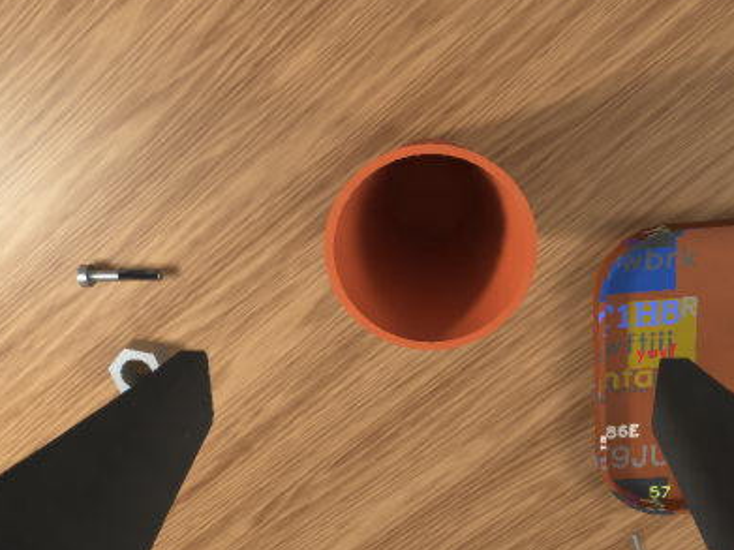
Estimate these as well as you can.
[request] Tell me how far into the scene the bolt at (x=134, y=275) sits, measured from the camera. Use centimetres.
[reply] 35.0 centimetres
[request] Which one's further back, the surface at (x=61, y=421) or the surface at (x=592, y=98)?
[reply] the surface at (x=61, y=421)
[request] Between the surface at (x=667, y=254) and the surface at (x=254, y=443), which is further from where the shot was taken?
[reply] the surface at (x=254, y=443)
